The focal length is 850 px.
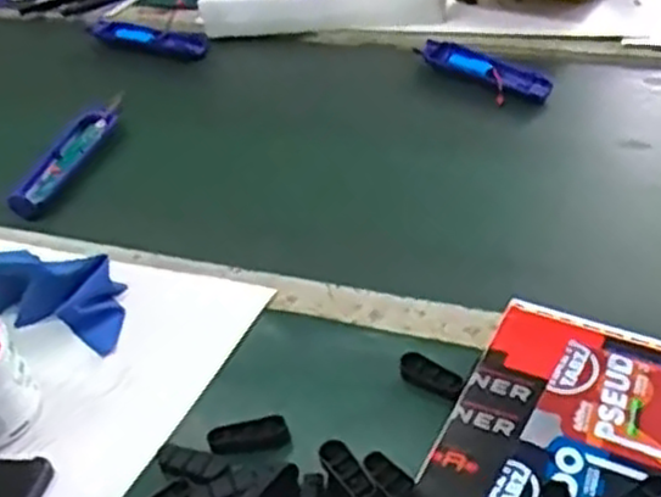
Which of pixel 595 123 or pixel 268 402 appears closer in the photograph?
pixel 268 402

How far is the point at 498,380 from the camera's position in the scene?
1.736 ft

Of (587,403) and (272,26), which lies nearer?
(587,403)

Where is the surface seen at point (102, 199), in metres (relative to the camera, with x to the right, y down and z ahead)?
(-0.210, -0.046, 0.849)

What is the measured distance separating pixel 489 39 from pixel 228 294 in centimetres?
46.9

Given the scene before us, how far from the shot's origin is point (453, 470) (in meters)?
0.49

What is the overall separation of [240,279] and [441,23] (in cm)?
46.4

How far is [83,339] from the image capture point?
2.188 ft

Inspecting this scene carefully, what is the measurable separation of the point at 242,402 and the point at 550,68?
1.660ft

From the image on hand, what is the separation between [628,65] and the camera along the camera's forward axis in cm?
85.0

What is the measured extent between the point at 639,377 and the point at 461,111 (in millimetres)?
434

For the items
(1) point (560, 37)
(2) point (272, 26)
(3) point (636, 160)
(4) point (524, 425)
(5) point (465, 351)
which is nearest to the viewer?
(4) point (524, 425)

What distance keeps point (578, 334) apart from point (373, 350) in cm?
14.1

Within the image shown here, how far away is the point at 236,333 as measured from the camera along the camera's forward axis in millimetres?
637

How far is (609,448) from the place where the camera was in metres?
0.47

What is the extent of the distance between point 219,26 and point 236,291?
0.52m

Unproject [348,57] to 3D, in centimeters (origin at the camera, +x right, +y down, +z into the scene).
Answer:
(2.3, -22.4, 101.3)

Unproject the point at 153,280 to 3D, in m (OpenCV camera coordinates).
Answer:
(-0.136, 0.026, 0.707)

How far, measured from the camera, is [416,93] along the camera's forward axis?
93.4 cm

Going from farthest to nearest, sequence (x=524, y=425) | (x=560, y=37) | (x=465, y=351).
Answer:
1. (x=560, y=37)
2. (x=465, y=351)
3. (x=524, y=425)

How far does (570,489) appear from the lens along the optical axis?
46.3 cm

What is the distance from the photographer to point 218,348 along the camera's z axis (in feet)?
2.07

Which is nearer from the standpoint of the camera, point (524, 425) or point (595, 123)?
point (524, 425)
